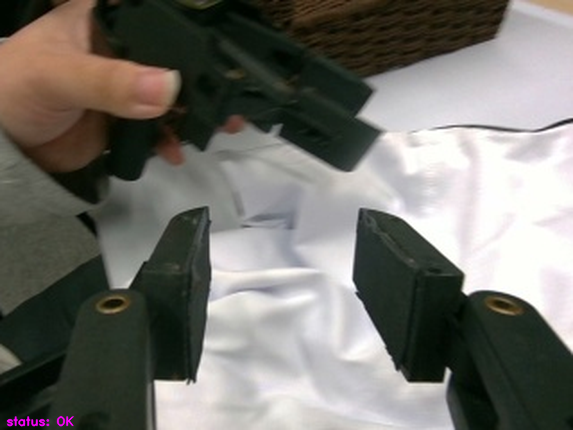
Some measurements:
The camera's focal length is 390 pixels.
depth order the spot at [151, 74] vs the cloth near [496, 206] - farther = the cloth near [496, 206]
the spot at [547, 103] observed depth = 0.323m
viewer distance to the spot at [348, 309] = 0.201m
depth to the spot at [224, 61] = 0.151m
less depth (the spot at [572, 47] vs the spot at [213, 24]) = the spot at [213, 24]
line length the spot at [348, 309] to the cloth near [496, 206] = 0.095m
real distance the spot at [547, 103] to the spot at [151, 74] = 0.310m
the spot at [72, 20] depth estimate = 0.176m
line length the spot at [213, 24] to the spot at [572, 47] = 0.358m
